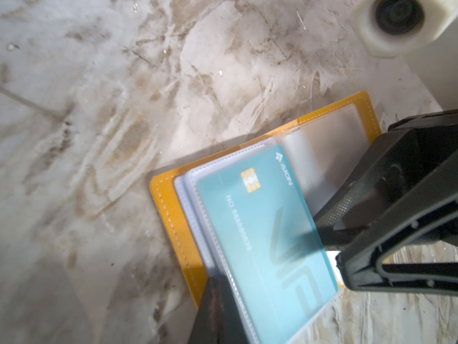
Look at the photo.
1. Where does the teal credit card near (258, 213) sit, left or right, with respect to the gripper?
right
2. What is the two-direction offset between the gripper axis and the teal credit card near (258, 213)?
right by 2.2cm; up by 2.8cm
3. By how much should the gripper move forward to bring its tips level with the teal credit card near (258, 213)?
approx. 2.0cm
